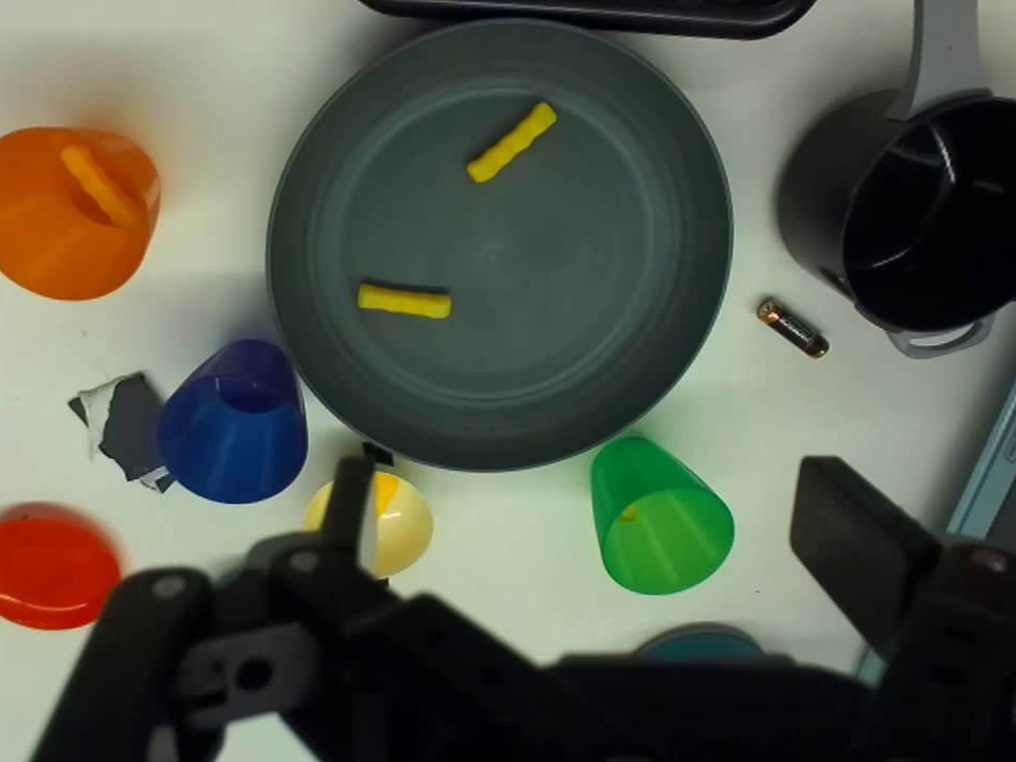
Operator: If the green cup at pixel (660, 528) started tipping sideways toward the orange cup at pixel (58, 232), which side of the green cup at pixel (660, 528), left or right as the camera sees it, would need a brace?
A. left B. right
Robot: A
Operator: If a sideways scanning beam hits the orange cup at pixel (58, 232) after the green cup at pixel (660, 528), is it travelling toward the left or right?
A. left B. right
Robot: A
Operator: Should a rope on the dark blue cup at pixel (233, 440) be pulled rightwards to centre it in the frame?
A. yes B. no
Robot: A
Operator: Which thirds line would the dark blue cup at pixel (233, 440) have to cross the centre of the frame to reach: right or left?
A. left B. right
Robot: B
